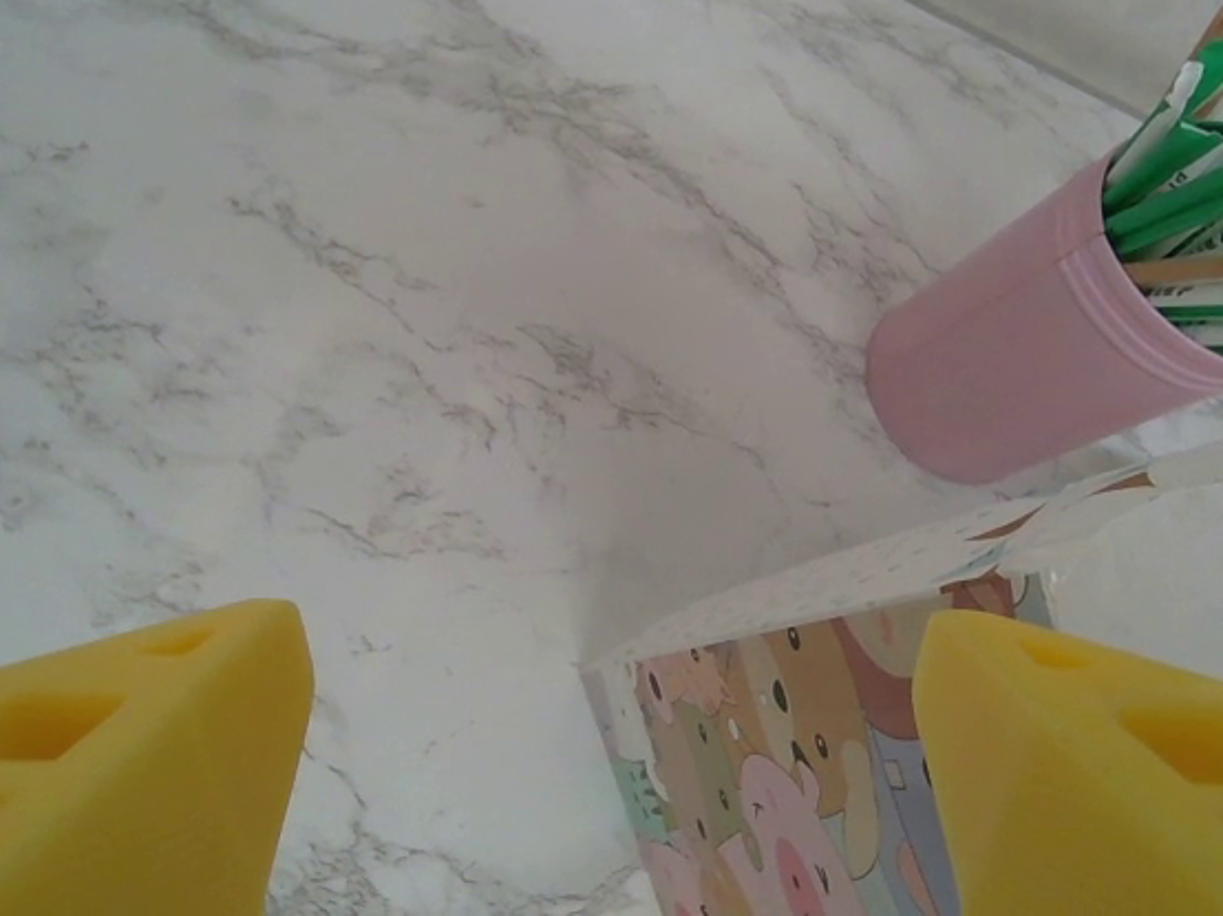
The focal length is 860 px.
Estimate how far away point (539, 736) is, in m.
0.34
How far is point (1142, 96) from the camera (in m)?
0.59
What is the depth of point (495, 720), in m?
0.34
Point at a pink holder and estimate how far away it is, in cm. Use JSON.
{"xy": [1029, 354], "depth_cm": 34.9}
